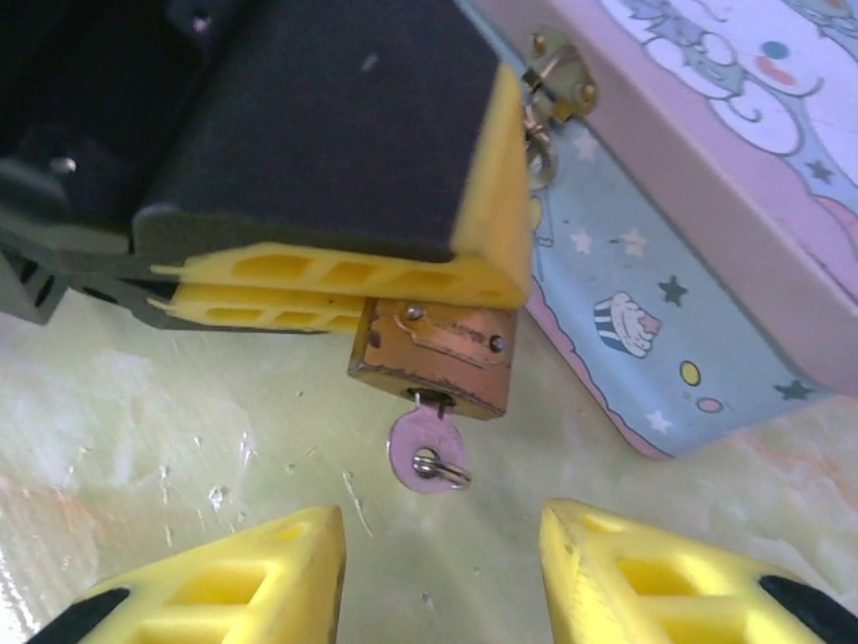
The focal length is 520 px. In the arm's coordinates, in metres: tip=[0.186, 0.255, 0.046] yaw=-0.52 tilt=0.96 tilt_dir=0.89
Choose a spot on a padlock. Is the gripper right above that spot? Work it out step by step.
Padlock: at (436, 354)
Spot straight below the gripper: (409, 549)
Gap right in the picture ≈ -0.003 m
Gap up in the picture ≈ 0.026 m
Picture right, in the arm's axes = (cos(yaw), sin(yaw)) = (cos(-0.52), sin(-0.52)) = (0.868, -0.497)
Picture up, in the arm's axes = (-sin(yaw), cos(yaw)) = (0.497, 0.868)
Move = gap right × picture right + gap up × picture up = -0.003 × (0.868, -0.497) + 0.026 × (0.497, 0.868) = (0.010, 0.024) m
New position = tip + move = (0.186, 0.255) + (0.010, 0.024) = (0.196, 0.279) m
Length of the move = √(0.010² + 0.024²) = 0.026 m
Lined up (within 0.02 m)? 0.026 ≥ 0.02, so no
